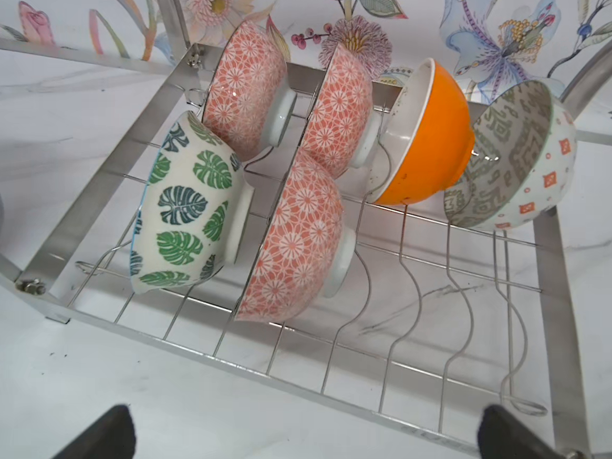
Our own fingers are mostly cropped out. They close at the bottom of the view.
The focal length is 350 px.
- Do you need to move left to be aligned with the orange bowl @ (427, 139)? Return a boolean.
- false
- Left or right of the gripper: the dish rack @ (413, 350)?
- right
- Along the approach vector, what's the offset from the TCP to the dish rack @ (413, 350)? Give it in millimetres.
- 154 millimetres
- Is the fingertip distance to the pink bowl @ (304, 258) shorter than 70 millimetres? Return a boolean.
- false
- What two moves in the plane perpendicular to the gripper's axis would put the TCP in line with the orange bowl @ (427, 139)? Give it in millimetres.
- right 82 millimetres, up 30 millimetres
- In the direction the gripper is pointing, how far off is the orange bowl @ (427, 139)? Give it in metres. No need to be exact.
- 0.18 metres
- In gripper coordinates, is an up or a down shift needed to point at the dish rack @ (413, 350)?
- down
